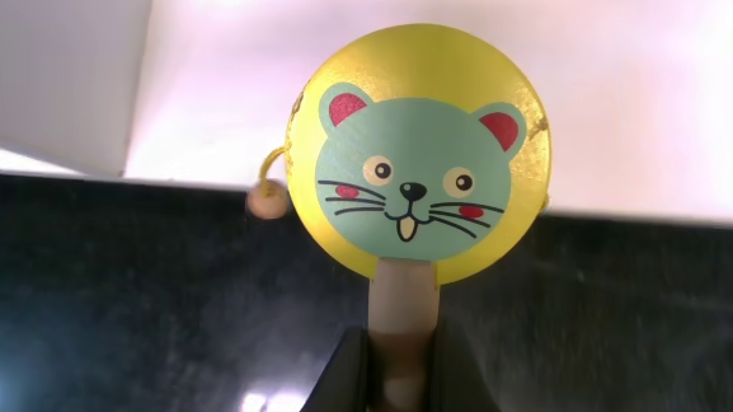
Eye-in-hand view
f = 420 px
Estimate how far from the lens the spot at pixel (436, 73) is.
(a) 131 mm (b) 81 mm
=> (b) 81 mm
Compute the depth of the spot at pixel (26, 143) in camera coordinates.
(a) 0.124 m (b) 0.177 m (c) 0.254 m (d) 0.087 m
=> (a) 0.124 m
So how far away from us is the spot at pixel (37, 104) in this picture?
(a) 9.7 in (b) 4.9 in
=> (b) 4.9 in
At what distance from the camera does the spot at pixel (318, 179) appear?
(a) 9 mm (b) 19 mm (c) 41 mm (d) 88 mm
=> (d) 88 mm
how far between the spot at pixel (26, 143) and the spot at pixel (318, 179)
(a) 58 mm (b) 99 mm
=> (b) 99 mm
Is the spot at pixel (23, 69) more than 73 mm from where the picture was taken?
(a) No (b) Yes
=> (b) Yes
